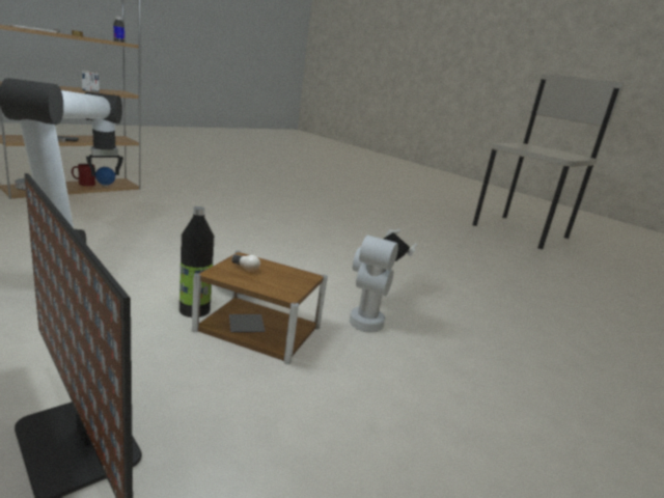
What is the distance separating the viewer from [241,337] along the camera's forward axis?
4.064 feet

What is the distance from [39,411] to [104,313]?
0.488 m

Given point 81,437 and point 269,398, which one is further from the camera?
point 269,398

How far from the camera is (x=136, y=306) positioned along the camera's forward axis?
52.74 inches

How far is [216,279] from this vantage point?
1.198 meters

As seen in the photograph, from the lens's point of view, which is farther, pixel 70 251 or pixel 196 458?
pixel 196 458

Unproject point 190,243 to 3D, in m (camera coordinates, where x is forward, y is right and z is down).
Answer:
(1.246, -0.376, -0.015)

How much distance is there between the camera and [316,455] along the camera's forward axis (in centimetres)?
91.9

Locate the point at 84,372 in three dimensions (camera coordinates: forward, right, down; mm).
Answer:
(722, -380, 191)

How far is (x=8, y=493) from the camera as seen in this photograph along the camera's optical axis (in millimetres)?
756

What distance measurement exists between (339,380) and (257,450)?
11.87 inches

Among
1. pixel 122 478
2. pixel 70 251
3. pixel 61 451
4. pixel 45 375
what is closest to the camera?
pixel 122 478

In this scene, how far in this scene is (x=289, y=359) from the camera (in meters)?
1.180

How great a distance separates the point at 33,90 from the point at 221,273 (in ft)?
1.931

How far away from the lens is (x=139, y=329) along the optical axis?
1.236 metres

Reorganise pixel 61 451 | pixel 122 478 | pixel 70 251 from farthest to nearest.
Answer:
1. pixel 61 451
2. pixel 70 251
3. pixel 122 478

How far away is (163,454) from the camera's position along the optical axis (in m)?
0.869

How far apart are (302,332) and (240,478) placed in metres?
0.502

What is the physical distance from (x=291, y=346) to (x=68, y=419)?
0.489 m

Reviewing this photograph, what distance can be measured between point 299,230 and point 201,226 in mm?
919

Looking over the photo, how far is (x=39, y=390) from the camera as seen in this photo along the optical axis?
0.978m

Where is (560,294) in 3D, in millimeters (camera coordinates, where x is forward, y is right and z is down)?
(1883, 917, 181)

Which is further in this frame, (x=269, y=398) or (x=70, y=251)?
(x=269, y=398)
